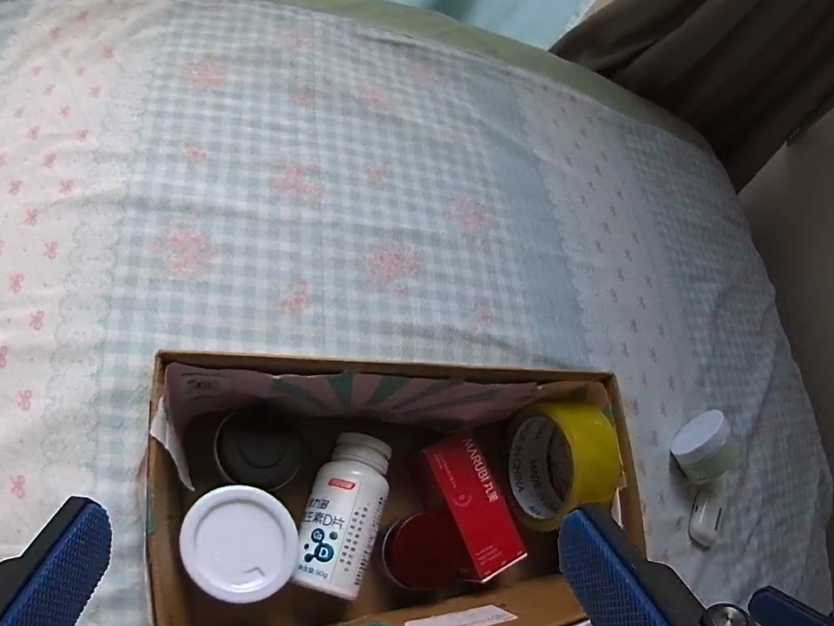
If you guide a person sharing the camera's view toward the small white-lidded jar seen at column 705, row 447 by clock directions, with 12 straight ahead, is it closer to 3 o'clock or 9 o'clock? 3 o'clock
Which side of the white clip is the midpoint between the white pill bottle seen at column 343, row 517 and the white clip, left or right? left
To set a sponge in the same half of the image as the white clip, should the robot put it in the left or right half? right
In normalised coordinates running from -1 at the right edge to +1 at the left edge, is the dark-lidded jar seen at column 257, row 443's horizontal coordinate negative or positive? positive
